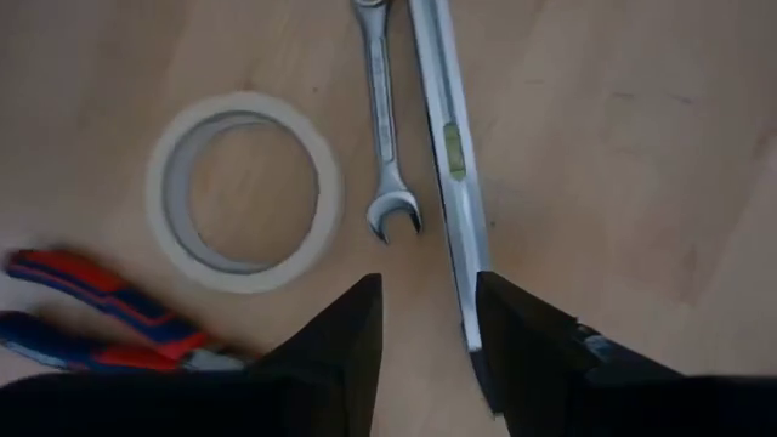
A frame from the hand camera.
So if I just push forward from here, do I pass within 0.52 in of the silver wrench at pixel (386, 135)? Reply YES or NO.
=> NO
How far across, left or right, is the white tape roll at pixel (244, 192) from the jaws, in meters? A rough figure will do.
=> left: 0.09
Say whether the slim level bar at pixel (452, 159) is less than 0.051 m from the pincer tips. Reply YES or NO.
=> NO
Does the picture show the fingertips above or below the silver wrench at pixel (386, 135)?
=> below
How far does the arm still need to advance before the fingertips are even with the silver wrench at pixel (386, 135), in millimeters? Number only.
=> 109
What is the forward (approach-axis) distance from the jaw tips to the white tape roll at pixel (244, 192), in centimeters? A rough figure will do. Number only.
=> 11
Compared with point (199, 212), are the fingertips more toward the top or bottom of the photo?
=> bottom
